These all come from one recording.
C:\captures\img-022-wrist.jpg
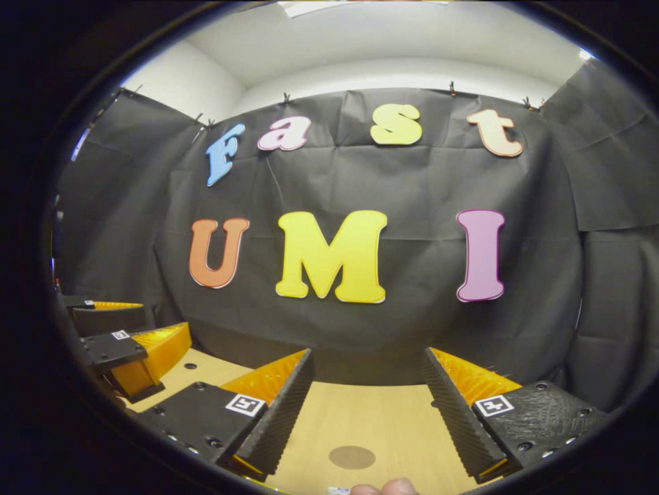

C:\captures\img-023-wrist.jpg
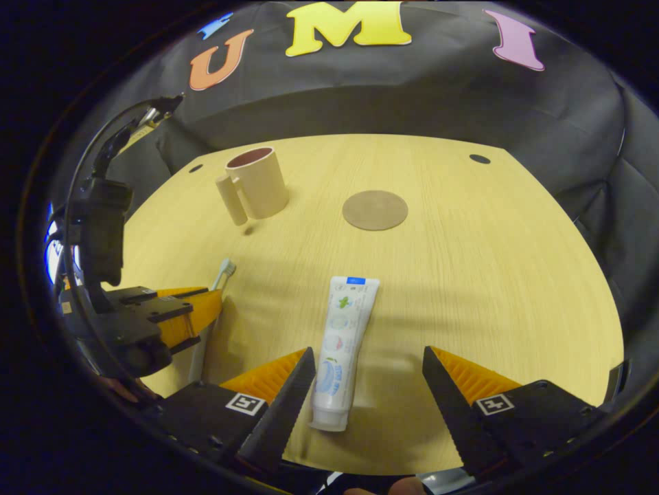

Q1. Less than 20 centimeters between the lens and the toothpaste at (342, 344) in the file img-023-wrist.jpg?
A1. Yes.

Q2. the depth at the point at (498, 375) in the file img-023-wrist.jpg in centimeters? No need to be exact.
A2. 7

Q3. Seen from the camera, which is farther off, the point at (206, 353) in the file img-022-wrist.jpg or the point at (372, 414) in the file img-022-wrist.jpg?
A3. point at (206, 353) in the file img-022-wrist.jpg

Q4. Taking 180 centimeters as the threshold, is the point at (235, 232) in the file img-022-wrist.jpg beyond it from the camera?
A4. No.

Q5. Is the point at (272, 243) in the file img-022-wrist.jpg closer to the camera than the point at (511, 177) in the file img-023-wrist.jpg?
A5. No.

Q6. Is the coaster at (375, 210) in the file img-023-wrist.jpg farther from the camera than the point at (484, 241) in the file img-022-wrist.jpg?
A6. No.

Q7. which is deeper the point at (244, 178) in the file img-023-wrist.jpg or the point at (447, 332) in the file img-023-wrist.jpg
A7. point at (244, 178) in the file img-023-wrist.jpg

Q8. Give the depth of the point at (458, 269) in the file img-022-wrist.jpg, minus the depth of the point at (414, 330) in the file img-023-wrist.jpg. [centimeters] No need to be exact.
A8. 38

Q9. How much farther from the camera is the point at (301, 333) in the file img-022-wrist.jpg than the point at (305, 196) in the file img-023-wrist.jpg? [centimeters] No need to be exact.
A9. 32

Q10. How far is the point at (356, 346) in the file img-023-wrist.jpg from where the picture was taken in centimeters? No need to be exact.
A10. 17

